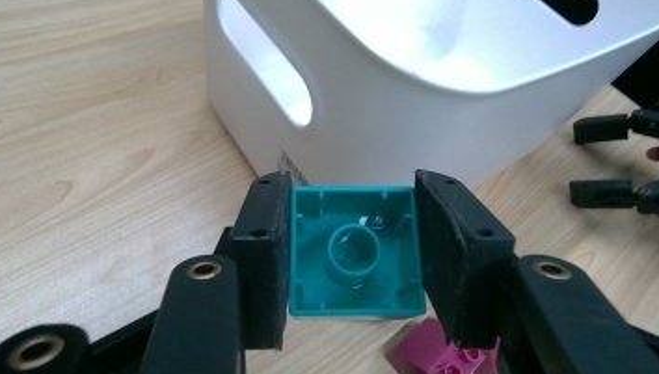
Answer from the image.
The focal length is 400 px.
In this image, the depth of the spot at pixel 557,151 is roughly 366 millimeters.
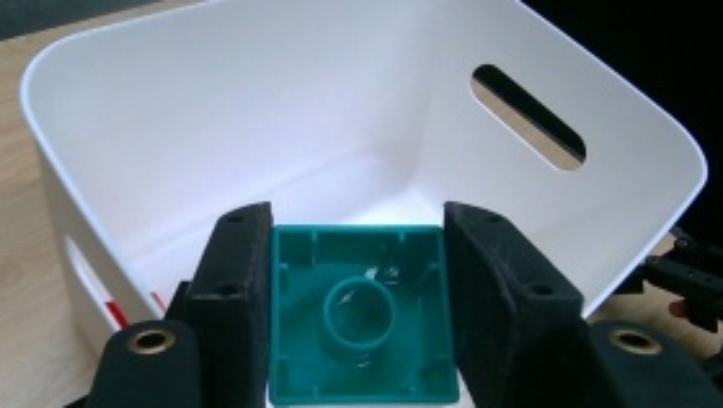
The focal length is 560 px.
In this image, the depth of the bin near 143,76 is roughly 222 millimeters.
